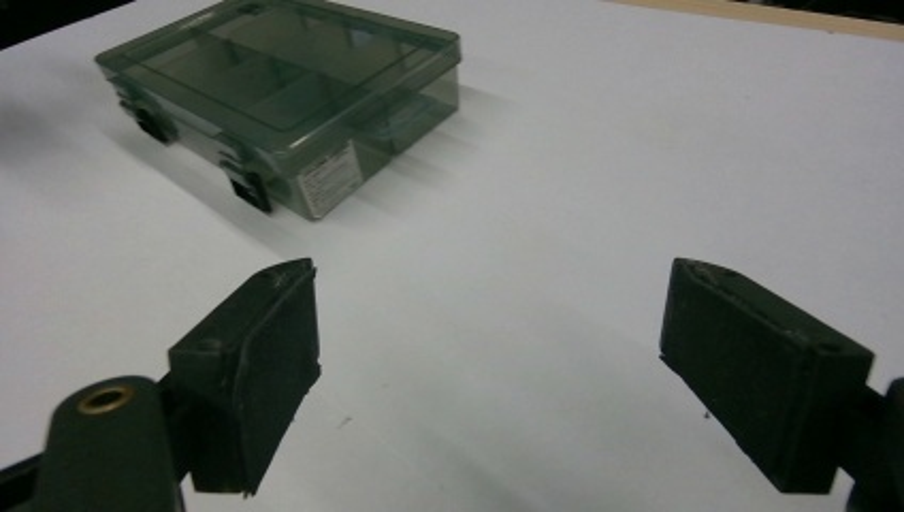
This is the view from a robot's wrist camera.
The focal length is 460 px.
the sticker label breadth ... 1.3 inches.
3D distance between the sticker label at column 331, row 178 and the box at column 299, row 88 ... 2.1 inches.
